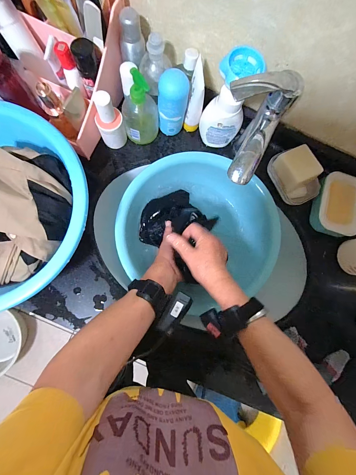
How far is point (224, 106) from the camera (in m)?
0.38
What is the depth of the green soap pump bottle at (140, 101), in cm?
42.3
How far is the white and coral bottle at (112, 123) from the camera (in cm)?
42.3
